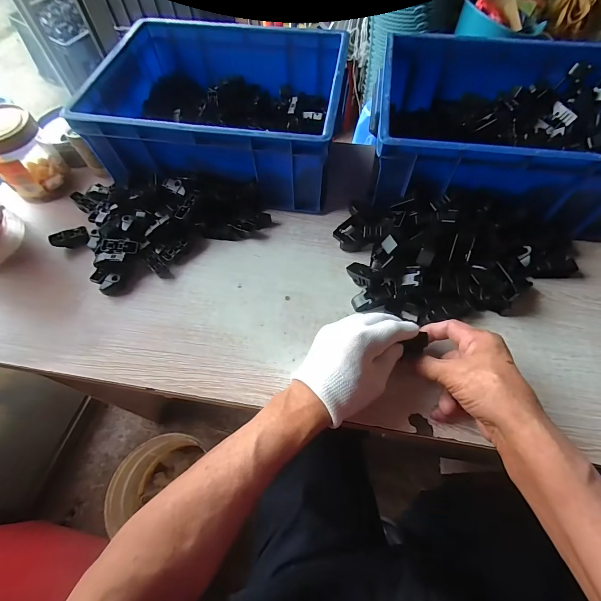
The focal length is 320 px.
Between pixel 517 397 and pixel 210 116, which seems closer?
pixel 517 397

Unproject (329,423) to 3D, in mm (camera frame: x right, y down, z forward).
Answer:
(26, 113, 297)

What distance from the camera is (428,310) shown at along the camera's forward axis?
1.282ft

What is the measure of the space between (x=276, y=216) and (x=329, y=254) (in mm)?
104

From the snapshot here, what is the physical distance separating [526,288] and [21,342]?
64.0cm

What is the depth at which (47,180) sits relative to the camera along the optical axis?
0.486 meters

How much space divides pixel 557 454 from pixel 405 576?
21.5 cm

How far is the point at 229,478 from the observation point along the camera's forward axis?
0.279m

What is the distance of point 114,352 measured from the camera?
38.5cm

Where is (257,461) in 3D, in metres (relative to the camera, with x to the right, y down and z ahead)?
(-0.038, 0.140, 0.282)

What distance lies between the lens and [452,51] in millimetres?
496

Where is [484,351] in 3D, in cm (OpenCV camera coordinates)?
(17.4, 4.9, 30.7)

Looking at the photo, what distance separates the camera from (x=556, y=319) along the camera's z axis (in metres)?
0.398

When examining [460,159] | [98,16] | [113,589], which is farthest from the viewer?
[98,16]

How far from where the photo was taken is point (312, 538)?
43.9 cm

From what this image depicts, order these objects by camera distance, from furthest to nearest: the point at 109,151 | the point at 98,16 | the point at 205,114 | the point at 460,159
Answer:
the point at 98,16
the point at 205,114
the point at 109,151
the point at 460,159

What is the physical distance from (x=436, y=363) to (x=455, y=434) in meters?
0.084

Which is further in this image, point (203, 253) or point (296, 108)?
point (296, 108)

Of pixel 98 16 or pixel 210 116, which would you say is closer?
pixel 210 116

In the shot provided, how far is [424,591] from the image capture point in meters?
0.321

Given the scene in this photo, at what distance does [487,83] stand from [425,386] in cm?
49.0

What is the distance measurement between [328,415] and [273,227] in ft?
0.943

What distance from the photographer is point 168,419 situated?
1.029 meters
